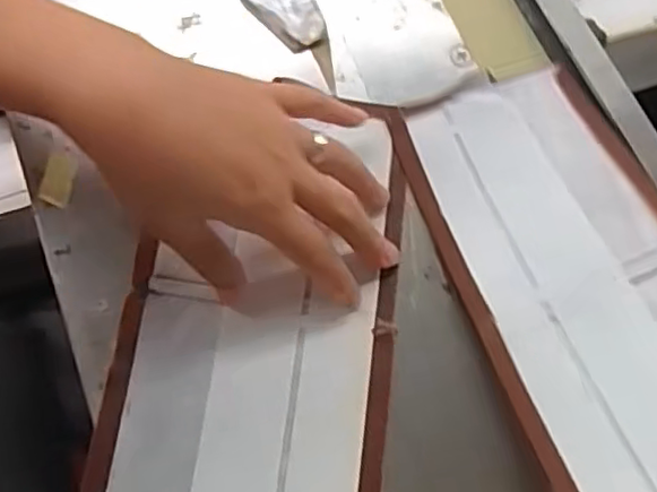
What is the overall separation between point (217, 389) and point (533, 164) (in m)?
0.19

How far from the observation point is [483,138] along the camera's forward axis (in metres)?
0.37

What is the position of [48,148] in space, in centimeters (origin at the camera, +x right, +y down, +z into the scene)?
(-14.2, -5.1, 35.4)

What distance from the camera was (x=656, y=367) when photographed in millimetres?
308

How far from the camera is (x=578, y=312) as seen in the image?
1.082 feet

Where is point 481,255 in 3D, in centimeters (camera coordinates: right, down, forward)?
(7.3, 0.2, 35.0)

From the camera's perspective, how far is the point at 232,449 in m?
0.33

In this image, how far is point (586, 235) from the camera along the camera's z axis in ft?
1.12

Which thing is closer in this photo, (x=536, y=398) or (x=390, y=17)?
(x=536, y=398)

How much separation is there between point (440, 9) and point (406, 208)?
122mm

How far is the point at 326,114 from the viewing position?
1.087 ft

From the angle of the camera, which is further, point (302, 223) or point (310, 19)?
point (310, 19)

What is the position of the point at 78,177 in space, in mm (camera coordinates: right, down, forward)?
(-126, -36, 355)

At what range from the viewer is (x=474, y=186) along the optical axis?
14.19 inches

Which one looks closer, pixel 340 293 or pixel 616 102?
pixel 340 293

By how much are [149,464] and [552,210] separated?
21.8 cm

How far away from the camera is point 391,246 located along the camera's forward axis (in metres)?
0.35

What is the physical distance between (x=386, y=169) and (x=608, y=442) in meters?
0.15

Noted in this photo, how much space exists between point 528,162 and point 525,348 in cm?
9.3

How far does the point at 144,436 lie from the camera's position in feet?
1.07
